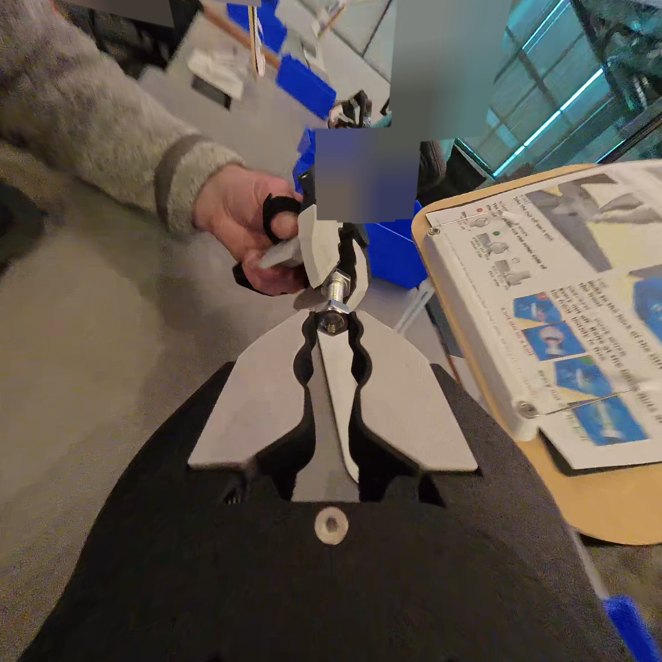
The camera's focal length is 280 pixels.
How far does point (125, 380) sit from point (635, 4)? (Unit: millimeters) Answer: 5700mm
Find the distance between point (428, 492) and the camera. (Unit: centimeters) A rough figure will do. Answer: 6cm
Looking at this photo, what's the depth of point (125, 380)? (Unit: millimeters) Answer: 220mm
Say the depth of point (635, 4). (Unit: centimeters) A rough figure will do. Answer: 301cm
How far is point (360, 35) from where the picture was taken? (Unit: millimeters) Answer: 3777mm
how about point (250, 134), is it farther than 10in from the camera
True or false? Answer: true
